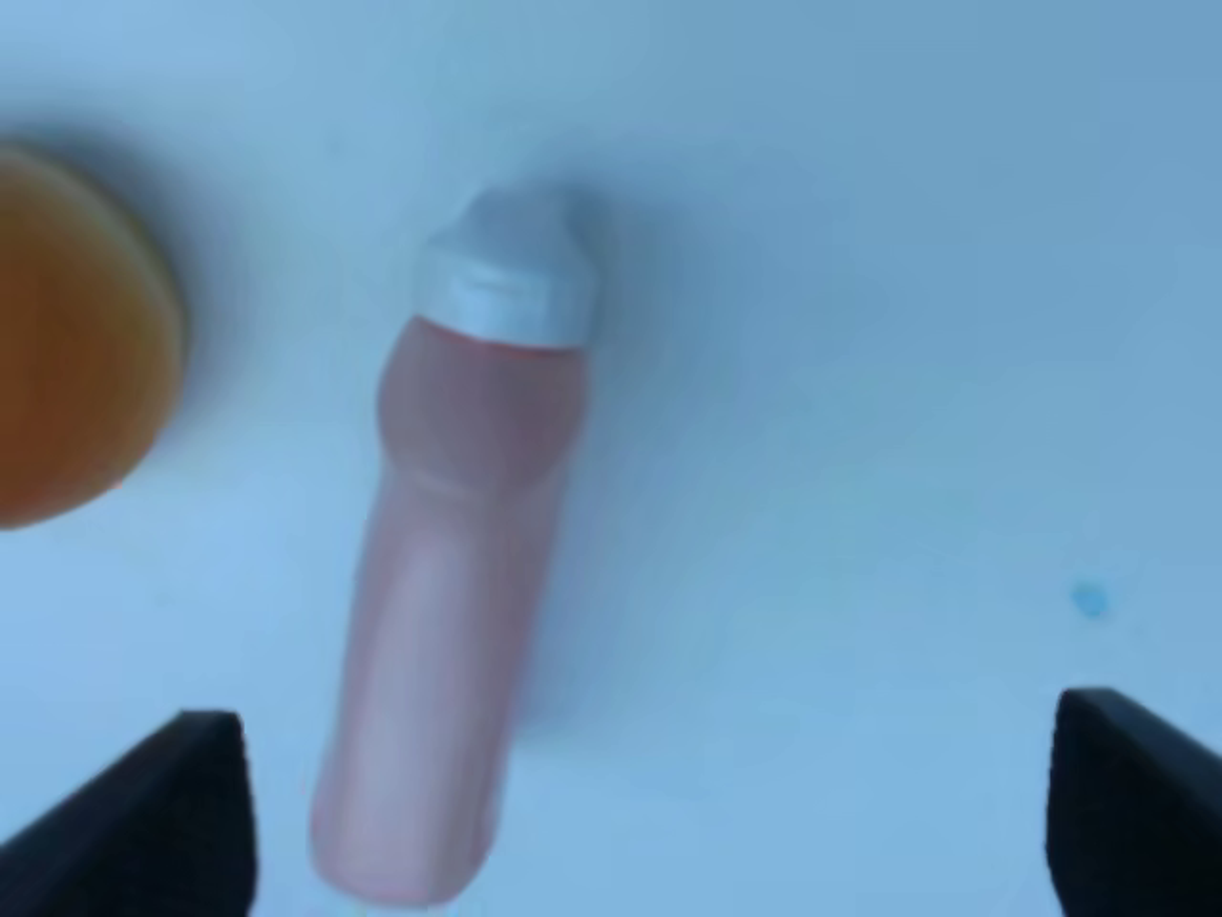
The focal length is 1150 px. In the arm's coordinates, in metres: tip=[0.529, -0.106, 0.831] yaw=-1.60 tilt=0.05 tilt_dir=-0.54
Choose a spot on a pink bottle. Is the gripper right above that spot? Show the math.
Pink bottle: pixel (468, 612)
Spot straight below the gripper: (619, 459)
Offset right in the picture ≈ -0.024 m
Offset up in the picture ≈ -0.009 m
Picture right, in the arm's axes = (cos(yaw), sin(yaw)) = (cos(-1.60), sin(-1.60)) = (-0.029, -1.000)
Picture up, in the arm's axes = (-sin(yaw), cos(yaw)) = (1.000, -0.029)
Move = offset right * picture right + offset up * picture up = -0.024 * (-0.029, -1.000) + (-0.009) * (1.000, -0.029) = (-0.008, 0.024) m
New position = tip + move = (0.529, -0.106) + (-0.008, 0.024) = (0.521, -0.082) m
Length of the move = sqrt((-0.008)^2 + 0.024^2) = 0.025 m
Lined up (within 0.02 m)? 0.025 >= 0.02, so no
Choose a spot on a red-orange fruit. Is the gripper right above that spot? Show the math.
Red-orange fruit: pixel (67, 344)
Spot straight below the gripper: (619, 459)
Offset right in the picture ≈ -0.079 m
Offset up in the picture ≈ 0.031 m
Picture right, in the arm's axes = (cos(yaw), sin(yaw)) = (cos(-1.60), sin(-1.60)) = (-0.029, -1.000)
Picture up, in the arm's axes = (-sin(yaw), cos(yaw)) = (1.000, -0.029)
Move = offset right * picture right + offset up * picture up = -0.079 * (-0.029, -1.000) + 0.031 * (1.000, -0.029) = (0.033, 0.078) m
New position = tip + move = (0.529, -0.106) + (0.033, 0.078) = (0.562, -0.028) m
Length of the move = sqrt(0.033^2 + 0.078^2) = 0.085 m
Lined up (within 0.02 m)? 0.085 >= 0.02, so no
